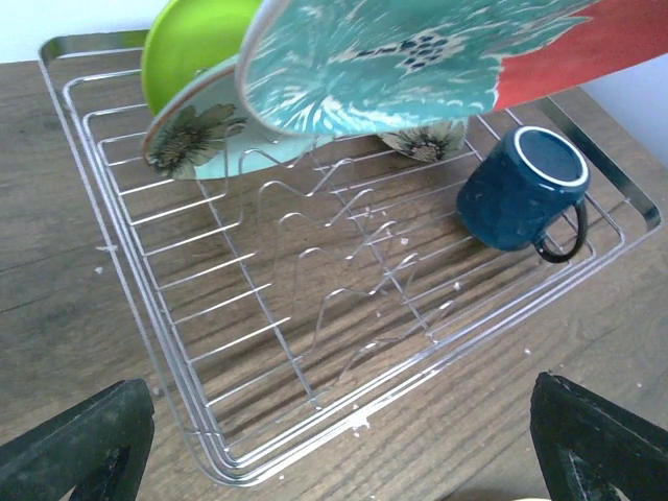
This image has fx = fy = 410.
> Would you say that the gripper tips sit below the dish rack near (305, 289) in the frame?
Yes.
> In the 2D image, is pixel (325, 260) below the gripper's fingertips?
No.
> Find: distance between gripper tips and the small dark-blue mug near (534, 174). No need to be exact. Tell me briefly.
Around 30 cm to the small dark-blue mug near (534, 174).
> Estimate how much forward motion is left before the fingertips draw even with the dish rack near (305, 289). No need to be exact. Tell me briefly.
23 cm or so.
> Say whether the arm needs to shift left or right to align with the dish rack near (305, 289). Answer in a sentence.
For the dish rack near (305, 289), it's left.
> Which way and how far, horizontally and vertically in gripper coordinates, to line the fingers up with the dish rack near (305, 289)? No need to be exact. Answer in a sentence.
Aligning the claw with the dish rack near (305, 289) in the gripper's own frame takes 3 cm to the left and 10 cm down.
